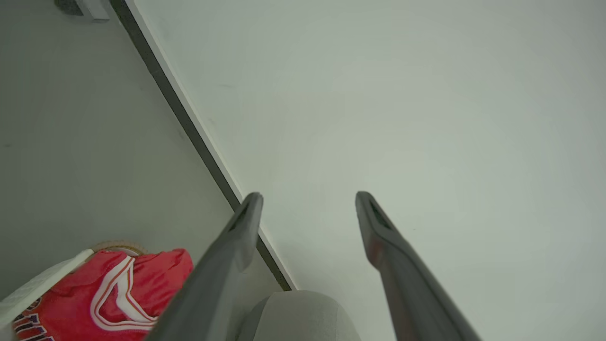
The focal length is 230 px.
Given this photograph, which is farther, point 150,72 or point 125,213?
point 150,72

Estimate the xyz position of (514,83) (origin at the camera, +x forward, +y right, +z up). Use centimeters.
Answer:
(52.1, 49.8, 23.1)

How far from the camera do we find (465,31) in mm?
490

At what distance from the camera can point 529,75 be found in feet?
1.67

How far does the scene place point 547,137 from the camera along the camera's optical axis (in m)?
0.56

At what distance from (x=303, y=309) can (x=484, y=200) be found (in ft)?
2.06

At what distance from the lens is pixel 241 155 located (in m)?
0.73

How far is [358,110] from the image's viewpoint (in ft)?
2.00

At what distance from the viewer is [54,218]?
376 mm

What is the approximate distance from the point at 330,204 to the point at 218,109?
45.5 cm

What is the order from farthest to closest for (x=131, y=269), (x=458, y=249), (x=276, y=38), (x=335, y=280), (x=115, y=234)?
(x=335, y=280)
(x=458, y=249)
(x=276, y=38)
(x=115, y=234)
(x=131, y=269)

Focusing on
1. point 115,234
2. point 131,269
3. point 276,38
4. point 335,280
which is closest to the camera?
point 131,269

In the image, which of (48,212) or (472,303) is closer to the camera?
(48,212)

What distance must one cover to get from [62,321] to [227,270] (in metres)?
0.40

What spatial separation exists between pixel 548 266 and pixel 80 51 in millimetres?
1486

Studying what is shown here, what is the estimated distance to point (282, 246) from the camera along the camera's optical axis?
90.8 centimetres

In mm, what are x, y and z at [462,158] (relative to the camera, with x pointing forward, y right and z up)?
(631, 440, 63)

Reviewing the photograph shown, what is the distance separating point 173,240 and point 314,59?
58.3cm

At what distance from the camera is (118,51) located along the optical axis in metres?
0.56

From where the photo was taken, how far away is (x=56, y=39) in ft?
1.41

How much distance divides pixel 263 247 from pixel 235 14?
759 millimetres

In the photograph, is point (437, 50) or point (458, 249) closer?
point (437, 50)

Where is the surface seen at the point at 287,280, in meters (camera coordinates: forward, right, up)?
(0.989, -0.069, -0.426)
